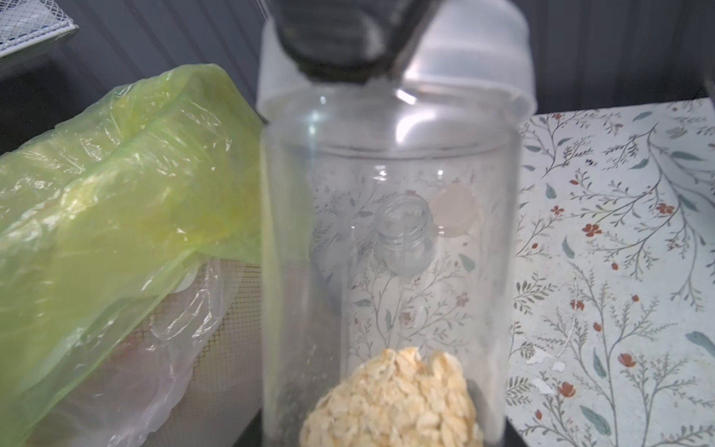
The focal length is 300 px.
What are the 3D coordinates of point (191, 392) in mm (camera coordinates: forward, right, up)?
(207, -109, -105)

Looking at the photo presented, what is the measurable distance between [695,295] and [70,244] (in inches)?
17.65

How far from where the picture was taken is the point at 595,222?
0.34m

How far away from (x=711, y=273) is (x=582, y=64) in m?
0.36

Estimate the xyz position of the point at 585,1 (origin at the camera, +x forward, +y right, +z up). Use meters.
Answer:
(0.425, 0.336, 0.306)

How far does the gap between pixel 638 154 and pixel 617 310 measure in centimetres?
23.5

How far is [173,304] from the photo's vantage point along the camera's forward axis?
0.563 feet

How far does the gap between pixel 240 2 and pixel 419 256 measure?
743 mm

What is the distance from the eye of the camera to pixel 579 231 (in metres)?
0.34

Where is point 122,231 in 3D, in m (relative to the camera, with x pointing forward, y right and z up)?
(0.142, -0.104, -0.003)

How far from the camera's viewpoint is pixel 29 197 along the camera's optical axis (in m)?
0.28

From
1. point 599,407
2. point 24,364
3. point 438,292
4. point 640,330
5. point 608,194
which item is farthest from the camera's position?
point 608,194

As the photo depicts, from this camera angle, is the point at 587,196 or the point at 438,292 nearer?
the point at 438,292

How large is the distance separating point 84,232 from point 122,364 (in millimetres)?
74

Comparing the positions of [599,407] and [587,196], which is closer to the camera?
[599,407]

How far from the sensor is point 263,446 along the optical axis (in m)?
0.07

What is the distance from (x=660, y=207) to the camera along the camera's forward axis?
32.3 centimetres

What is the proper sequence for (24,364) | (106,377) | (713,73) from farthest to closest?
(713,73), (106,377), (24,364)

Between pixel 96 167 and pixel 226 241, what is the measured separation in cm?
6.6

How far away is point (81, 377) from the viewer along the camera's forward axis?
145mm

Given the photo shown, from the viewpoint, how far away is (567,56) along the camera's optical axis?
47.8 cm

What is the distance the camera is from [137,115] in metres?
0.29

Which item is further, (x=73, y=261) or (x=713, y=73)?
(x=713, y=73)
